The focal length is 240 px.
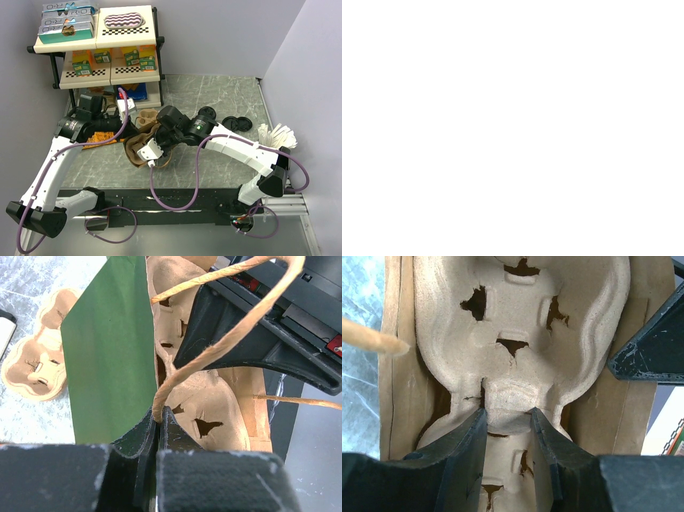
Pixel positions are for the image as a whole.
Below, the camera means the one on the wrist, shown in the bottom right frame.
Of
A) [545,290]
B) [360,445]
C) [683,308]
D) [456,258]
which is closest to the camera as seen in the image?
[683,308]

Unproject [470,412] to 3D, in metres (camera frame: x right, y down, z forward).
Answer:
(-0.026, 0.017, 0.143)

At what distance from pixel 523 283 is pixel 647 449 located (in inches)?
14.14

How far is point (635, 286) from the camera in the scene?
12.2cm

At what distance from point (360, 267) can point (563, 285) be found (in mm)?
246

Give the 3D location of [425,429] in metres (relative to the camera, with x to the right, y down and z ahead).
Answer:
(-0.055, 0.029, 0.150)

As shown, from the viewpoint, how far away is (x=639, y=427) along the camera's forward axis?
122 millimetres

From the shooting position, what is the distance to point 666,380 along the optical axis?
10.6 cm

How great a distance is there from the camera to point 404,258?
10.8 cm

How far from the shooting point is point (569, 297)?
14.1cm

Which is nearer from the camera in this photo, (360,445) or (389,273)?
(389,273)

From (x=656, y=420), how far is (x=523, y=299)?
34.4 centimetres

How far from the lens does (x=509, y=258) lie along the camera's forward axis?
0.132 metres

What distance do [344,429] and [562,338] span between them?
1.040 feet

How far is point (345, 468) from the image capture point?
33 mm

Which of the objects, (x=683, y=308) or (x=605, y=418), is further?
(x=605, y=418)

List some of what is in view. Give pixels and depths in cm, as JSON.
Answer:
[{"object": "cup carrier", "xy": [518, 331], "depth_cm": 16.3}]

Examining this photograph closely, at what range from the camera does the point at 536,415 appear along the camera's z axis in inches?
5.28
